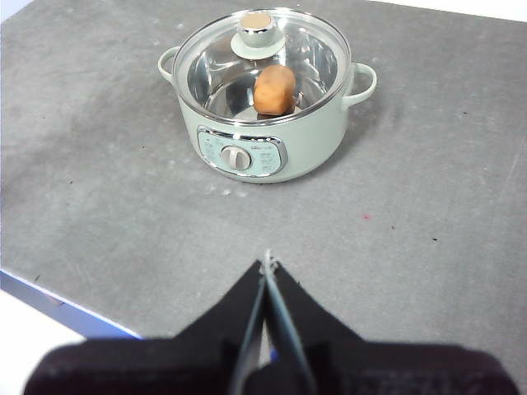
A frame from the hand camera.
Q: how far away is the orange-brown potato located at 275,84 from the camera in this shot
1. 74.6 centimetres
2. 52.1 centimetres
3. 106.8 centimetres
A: 2
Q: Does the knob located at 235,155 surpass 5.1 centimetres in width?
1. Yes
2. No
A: 2
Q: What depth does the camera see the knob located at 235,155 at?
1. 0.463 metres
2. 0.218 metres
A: 1
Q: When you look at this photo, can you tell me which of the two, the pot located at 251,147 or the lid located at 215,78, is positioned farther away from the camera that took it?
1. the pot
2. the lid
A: 2
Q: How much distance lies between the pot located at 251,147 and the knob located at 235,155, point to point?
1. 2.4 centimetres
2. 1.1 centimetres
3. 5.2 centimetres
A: 1
